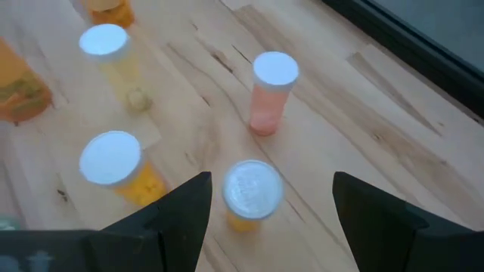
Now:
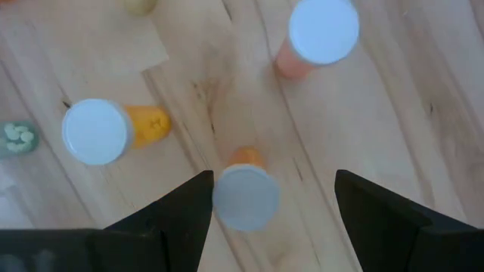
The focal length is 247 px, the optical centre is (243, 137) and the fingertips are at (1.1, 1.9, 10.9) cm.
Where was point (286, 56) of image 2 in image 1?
[256, 98]
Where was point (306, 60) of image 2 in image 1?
[270, 84]
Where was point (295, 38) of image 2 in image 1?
[259, 76]
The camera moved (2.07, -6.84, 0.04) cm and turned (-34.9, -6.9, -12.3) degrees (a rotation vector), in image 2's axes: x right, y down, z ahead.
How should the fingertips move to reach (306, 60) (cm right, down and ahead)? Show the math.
Same point in image 1: (270, 84)
Lens distortion: small
With the camera's turn undone = (270, 84) rotated by (34.9, 6.9, 12.3) degrees = (357, -115)
Disparity in y = -115 − 60 = -175 px
Pixels from centre = -115 − 137 = -252 px
Depth = (focal length × move down − pixels from centre × move ahead) ÷ disparity = (247 × (-6.84) − (-252) × 0.04) ÷ (-175) = (-1689.48 − (-10.08)) ÷ (-175) = -1679.4 ÷ (-175) = 9.6 cm
Right of the camera = (x − centre x) × depth ÷ focal length = (306 − 243) × 9.6 ÷ 247 = 2.4 cm
Down from the camera = (y − centre y) × depth ÷ focal length = (60 − 137) × 9.6 ÷ 247 = -3.0 cm
Offset = (right, down, depth) − fingertips = (2.4, -3.0, 9.6) − (1.1, 1.9, 10.9) = (1.3, -4.9, -1.3) cm
Would closing now pinch that exact spot? no
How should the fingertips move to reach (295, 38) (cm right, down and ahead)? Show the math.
Same point in image 1: (259, 76)
Lens distortion: small
With the camera's turn undone = (259, 76) rotated by (34.9, 6.9, 12.3) degrees = (346, -135)
Disparity in y = -135 − 38 = -173 px
Pixels from centre = -135 − 137 = -272 px
Depth = (focal length × move down − pixels from centre × move ahead) ÷ disparity = (247 × (-6.84) − (-272) × 0.04) ÷ (-173) = (-1689.48 − (-10.88)) ÷ (-173) = -1678.6 ÷ (-173) = 9.7 cm
Right of the camera = (x − centre x) × depth ÷ focal length = (295 − 243) × 9.7 ÷ 247 = 2.0 cm
Down from the camera = (y − centre y) × depth ÷ focal length = (38 − 137) × 9.7 ÷ 247 = -3.9 cm
Offset = (right, down, depth) − fingertips = (2.0, -3.9, 9.7) − (1.1, 1.9, 10.9) = (0.9, -5.8, -1.2) cm
Would closing now pinch that exact spot? no
